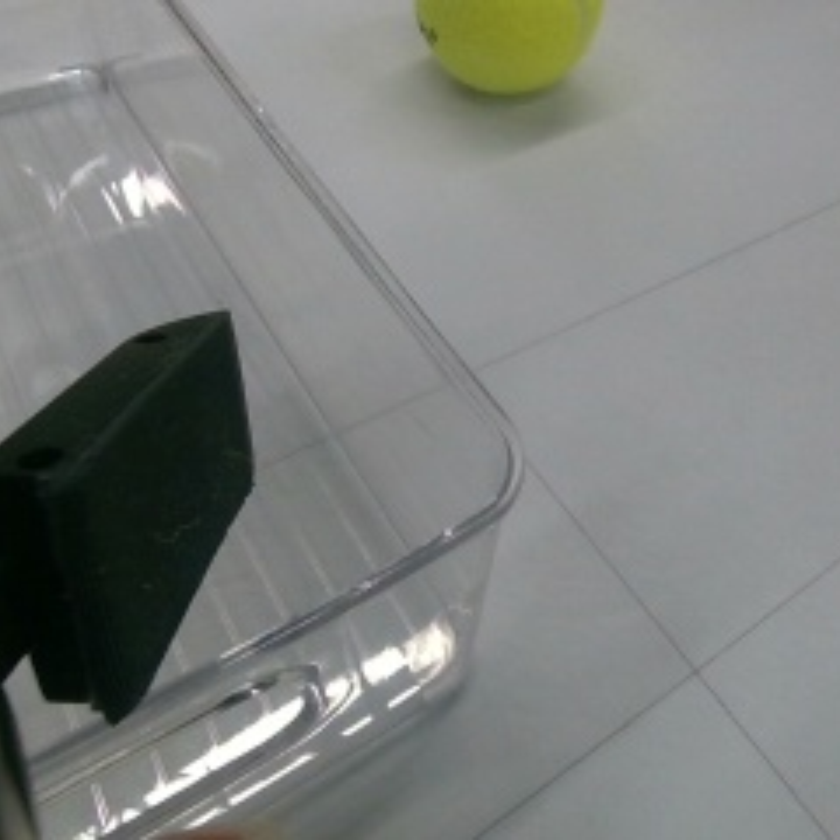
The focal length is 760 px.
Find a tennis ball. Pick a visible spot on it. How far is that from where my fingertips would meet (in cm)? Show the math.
Where the fingertips would meet: at (544, 387), depth ≈ 10.8 cm
Tennis ball: at (509, 43), depth ≈ 24.6 cm
Forward = object depth − fingertip depth = 24.6 − 10.8 = 13.8 cm
Right of the fingertips ≈ -0.5 cm
Down from the fingertips ≈ -11.8 cm
Straight-line distance = √(forward² + right² + down²) = √(13.8² + (-0.5)² + (-11.8)²) = 18.2 cm
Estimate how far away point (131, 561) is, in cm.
7.3
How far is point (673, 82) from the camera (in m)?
0.30
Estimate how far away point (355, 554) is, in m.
0.17
